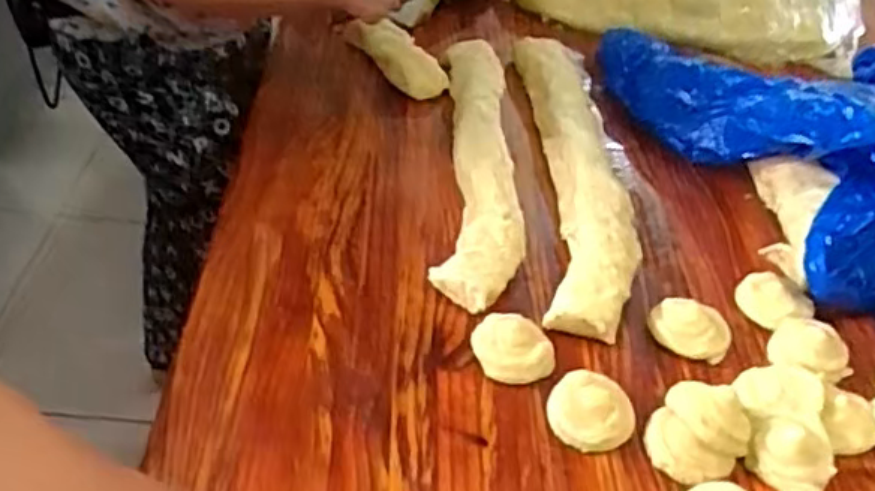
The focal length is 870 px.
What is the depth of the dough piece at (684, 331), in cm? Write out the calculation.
Edge pixels: (649, 312), (730, 346)
Physical size ≈ 9.4 cm
Size in pixels = sqrt((730 - 649)^2 + (346 - 312)^2) = 88 px
Depth = focal length * physical size / size in pixels = 870 * 9.4 / 88 = 92.9 cm
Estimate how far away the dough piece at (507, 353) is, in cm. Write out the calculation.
Edge pixels: (471, 348), (554, 348)
Physical size ≈ 8.2 cm
Size in pixels = 554 - 471 = 83 px
Depth = focal length * physical size / size in pixels = 870 * 8.2 / 83 = 86.0 cm
